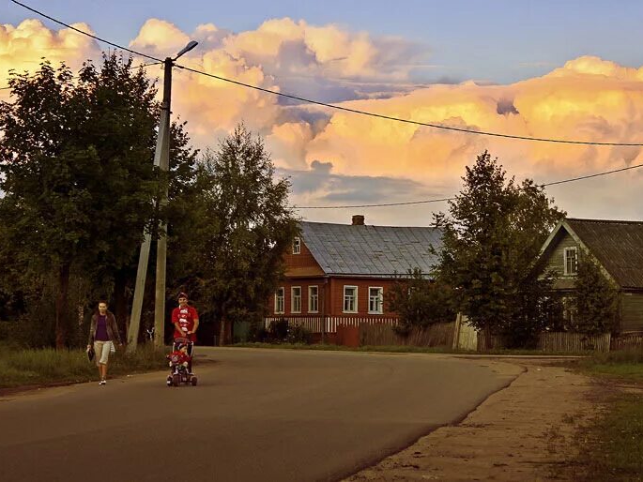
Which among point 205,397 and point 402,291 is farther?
point 402,291

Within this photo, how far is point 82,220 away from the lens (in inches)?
999

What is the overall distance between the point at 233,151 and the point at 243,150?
0.60 m

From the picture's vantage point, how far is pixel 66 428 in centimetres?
1270

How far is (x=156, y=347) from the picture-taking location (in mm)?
27675

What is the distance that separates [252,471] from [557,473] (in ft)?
9.31

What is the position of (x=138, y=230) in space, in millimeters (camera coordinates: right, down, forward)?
(-4905, -289, 27182)

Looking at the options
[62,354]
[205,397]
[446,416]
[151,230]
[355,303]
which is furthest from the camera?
[355,303]

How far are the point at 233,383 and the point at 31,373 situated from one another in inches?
166

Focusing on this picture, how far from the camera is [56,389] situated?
64.0 ft

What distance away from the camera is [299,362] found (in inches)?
1240

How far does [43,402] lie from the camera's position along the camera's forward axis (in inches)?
650

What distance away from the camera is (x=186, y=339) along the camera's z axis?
66.5 ft

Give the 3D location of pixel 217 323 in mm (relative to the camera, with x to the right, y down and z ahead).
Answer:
(-6096, 4807, 59270)

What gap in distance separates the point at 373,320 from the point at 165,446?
185 ft

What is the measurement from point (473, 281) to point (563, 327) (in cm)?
604

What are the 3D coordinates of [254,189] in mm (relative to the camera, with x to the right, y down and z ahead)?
(-3800, -2918, 57730)

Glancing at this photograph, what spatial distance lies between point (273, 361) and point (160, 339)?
4.80m

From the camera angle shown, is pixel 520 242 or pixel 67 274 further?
pixel 520 242

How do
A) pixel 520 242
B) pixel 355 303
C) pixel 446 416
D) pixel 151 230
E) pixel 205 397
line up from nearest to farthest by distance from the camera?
pixel 446 416 → pixel 205 397 → pixel 151 230 → pixel 520 242 → pixel 355 303

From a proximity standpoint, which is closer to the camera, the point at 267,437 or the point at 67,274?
the point at 267,437

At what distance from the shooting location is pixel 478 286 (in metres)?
42.9

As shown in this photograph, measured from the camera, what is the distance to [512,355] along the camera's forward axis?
40562 mm
